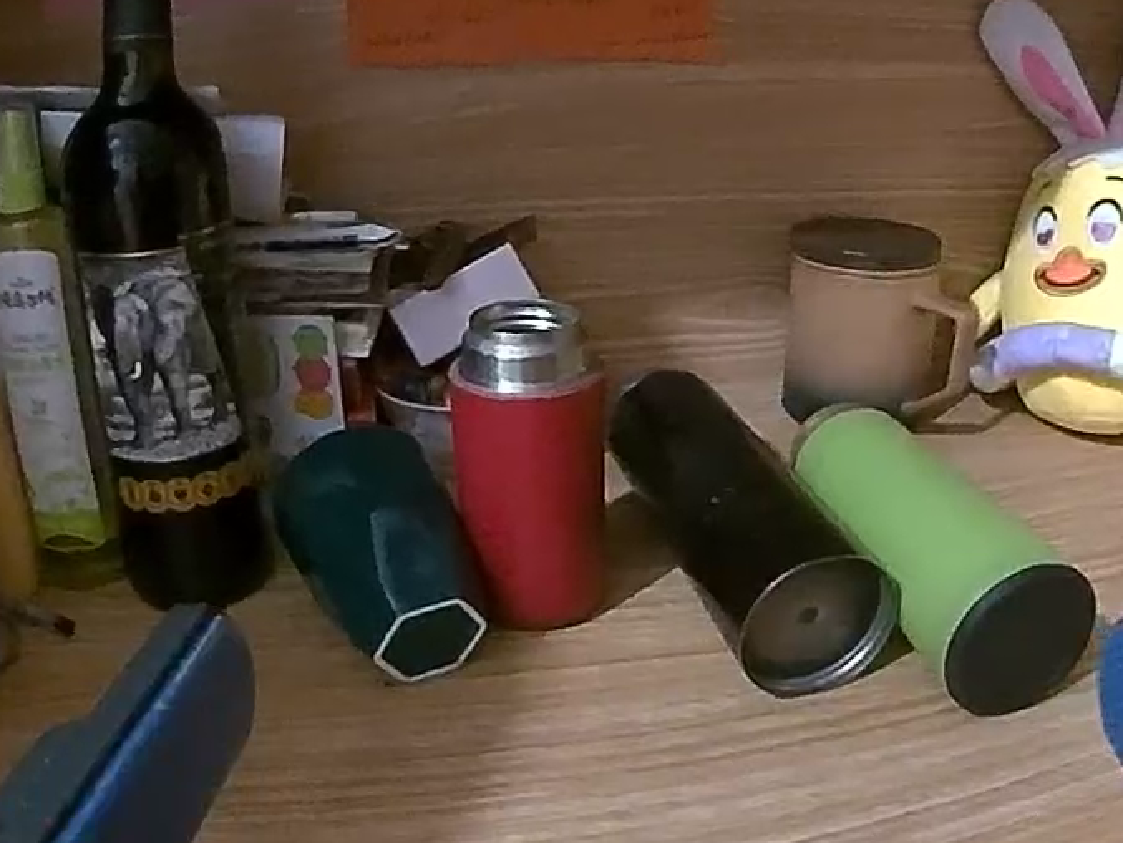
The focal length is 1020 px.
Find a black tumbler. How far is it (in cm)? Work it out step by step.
Location: (738, 540)
Endpoints: (681, 570), (805, 494)
Size in pixels = √((805 − 681)² + (570 − 494)²) = 145 px
Physical size ≈ 5.8 cm
Distance = focal length × physical size / size in pixels = 1020 × 5.8 / 145 = 40.8 cm
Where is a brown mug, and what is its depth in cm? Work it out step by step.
Location: (866, 316)
Endpoints: (786, 316), (967, 324)
Size in pixels = √((967 − 786)² + (324 − 316)²) = 181 px
Physical size ≈ 10.4 cm
Distance = focal length × physical size / size in pixels = 1020 × 10.4 / 181 = 58.6 cm
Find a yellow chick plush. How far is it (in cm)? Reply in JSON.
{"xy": [1120, 291], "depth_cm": 53.9}
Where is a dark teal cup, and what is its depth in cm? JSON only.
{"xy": [385, 565], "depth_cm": 36.0}
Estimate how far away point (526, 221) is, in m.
0.550
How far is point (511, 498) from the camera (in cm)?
38.5
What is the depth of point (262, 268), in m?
0.435
